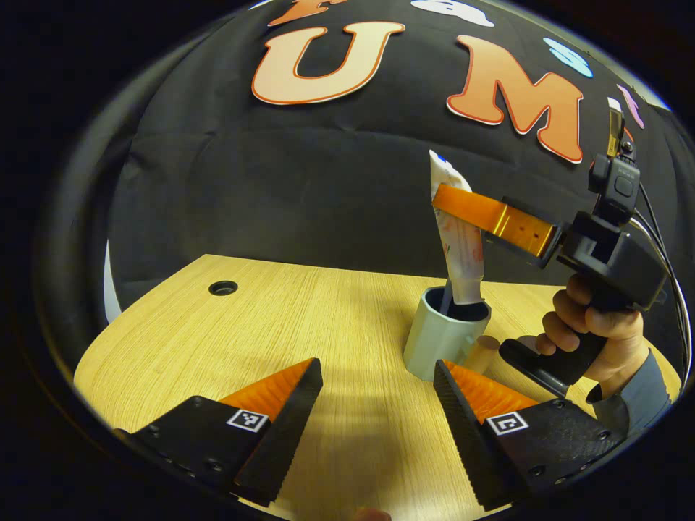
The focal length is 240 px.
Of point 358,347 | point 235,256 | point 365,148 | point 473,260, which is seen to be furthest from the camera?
point 235,256

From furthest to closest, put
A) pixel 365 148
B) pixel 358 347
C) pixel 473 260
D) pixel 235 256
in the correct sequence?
pixel 235 256 → pixel 365 148 → pixel 358 347 → pixel 473 260

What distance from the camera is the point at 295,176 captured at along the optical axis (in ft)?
1.441

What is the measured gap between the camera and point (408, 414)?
183mm

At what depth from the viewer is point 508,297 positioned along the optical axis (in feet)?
1.435

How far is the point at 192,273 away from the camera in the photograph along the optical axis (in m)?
0.446

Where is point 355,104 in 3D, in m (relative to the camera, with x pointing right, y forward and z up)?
(0.004, 0.351, 0.340)

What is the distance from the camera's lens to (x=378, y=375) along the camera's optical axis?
242 millimetres

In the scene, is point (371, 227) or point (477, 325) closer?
point (477, 325)

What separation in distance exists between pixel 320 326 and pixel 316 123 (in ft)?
1.380

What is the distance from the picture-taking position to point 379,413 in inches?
7.37

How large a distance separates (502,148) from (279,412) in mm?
547

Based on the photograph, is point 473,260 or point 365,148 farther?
point 365,148

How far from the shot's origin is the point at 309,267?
0.523 metres

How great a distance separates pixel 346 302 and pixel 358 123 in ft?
1.252

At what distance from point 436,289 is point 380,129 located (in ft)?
1.133

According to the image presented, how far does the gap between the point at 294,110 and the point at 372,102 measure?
0.158 m

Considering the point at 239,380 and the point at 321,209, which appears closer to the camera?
the point at 239,380

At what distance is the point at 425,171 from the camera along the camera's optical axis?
1.306 ft

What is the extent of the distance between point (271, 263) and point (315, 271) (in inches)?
4.43

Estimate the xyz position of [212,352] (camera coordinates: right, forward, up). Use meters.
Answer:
(-0.182, 0.245, -0.133)

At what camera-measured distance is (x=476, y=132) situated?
1.100 ft

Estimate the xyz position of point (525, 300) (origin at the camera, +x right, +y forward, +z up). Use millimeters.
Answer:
(418, 424, -108)
